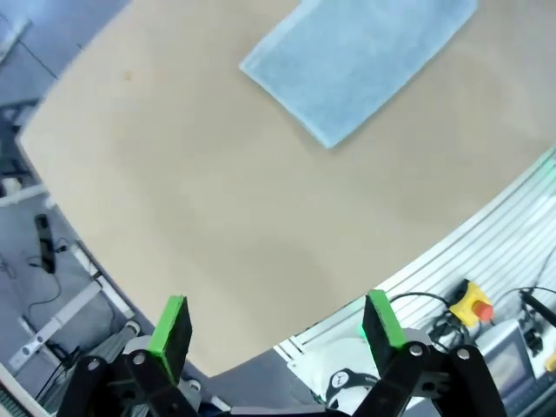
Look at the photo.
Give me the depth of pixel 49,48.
roughly 47.4 inches

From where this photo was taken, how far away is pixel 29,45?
roughly 47.1 inches

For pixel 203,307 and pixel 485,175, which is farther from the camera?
pixel 203,307

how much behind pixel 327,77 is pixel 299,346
roughly 11.0 inches

